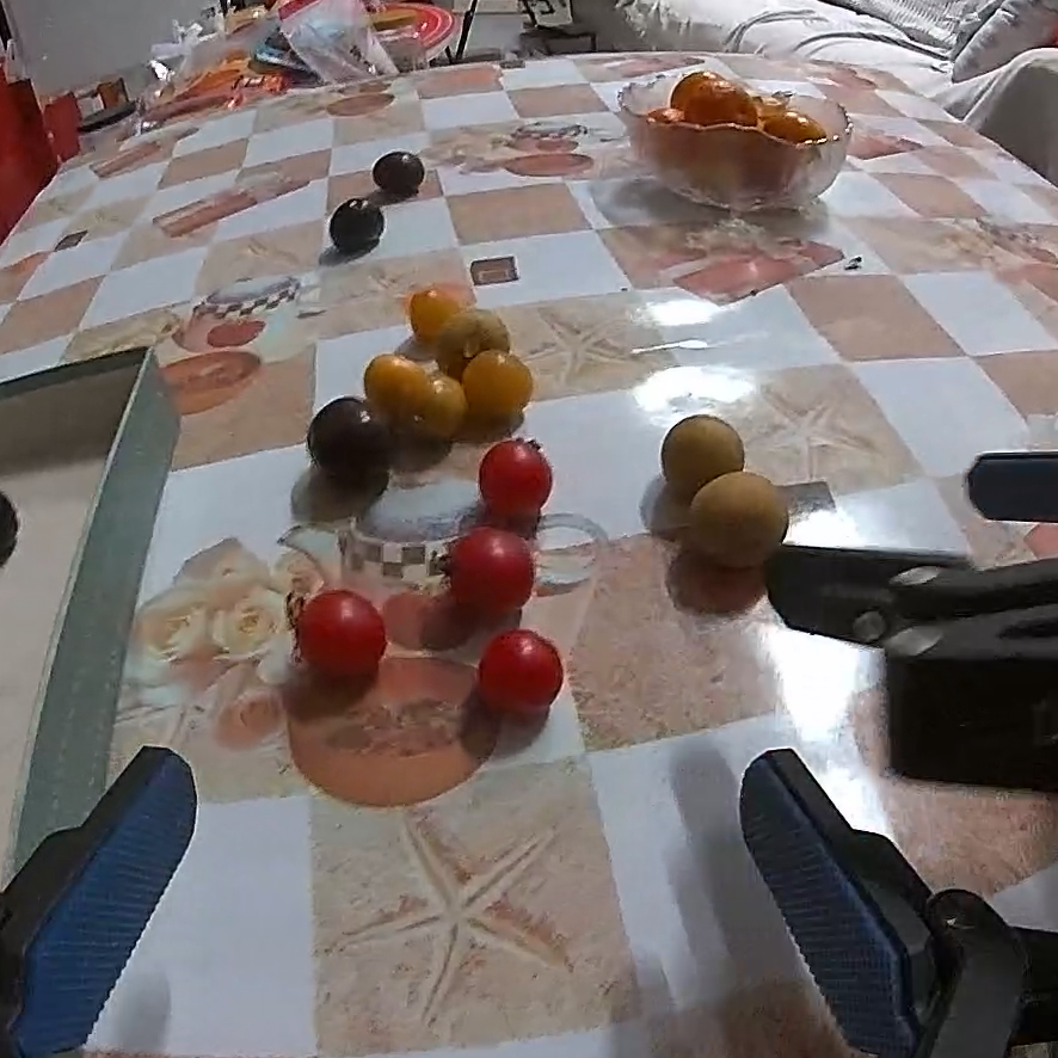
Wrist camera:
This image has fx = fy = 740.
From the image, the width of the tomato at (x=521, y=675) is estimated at 2.0cm.
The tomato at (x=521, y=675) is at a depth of 16.5cm.
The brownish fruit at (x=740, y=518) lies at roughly 18.1cm from the camera.
